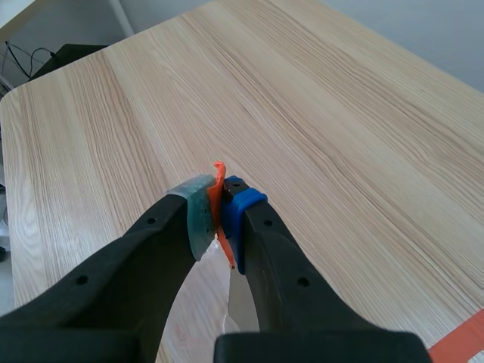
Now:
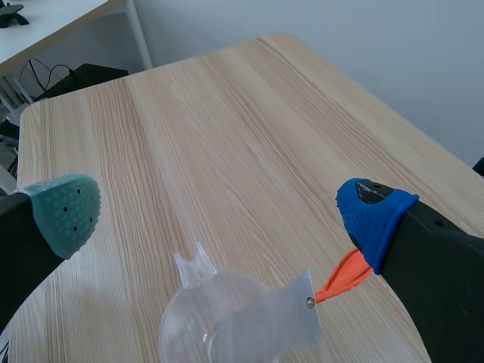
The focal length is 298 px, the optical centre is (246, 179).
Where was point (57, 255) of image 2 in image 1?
on the gripper
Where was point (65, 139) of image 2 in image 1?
[48, 124]
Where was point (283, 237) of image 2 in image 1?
[291, 200]
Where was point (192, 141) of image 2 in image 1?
[182, 108]
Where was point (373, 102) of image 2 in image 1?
[378, 40]
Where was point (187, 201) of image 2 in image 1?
[183, 174]
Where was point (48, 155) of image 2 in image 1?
[32, 143]
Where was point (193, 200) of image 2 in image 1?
[191, 172]
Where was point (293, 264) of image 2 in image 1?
[305, 228]
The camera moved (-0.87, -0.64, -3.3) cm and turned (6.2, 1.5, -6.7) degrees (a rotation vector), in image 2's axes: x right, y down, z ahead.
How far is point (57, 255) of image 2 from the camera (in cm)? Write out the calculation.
Match in image 1: it moves with the camera, so can't triangulate
Depth by eye: about 9.3 cm
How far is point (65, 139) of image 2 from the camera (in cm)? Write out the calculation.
Match in image 1: (48, 124)
Lens distortion: small
With the camera's turn undone = (48, 124) rotated by (-6.2, -1.5, 6.7) degrees = (46, 133)
Parallax in x = 46 - 65 = -19 px
Pixels from centre = 46 - 246 = -200 px
Depth = (focal length * move right - pixels from centre * move ahead) / parallax = (298 * (-0.87) - (-200) * (-3.3)) / (-19) = (-259.26 - 660) / (-19) = -919.26 / (-19) = 48.4 cm
